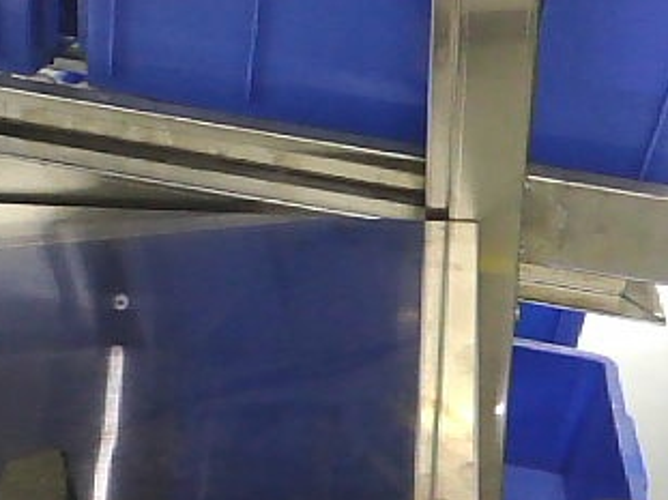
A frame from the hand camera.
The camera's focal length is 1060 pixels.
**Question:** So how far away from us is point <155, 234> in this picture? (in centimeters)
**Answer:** 69.1 centimeters

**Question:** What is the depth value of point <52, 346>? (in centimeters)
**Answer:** 57.3 centimeters

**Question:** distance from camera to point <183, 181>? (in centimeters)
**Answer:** 72.9 centimeters

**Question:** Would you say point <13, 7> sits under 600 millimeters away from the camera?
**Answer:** no

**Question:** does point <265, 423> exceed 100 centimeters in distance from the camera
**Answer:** no

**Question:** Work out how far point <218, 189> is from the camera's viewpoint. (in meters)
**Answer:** 0.725 meters

